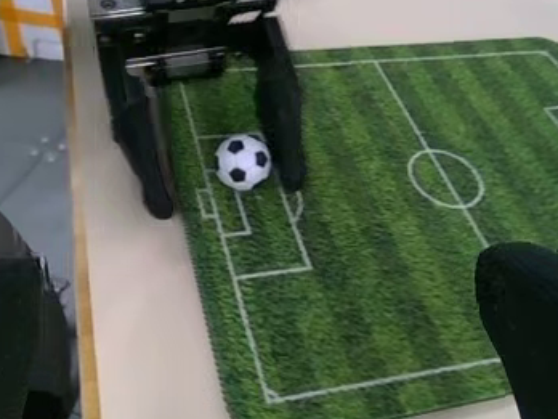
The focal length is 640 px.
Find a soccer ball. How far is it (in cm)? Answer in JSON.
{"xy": [242, 154], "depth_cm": 26.0}
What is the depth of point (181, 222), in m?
0.263
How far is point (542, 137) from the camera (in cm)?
32.1
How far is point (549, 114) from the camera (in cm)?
33.4
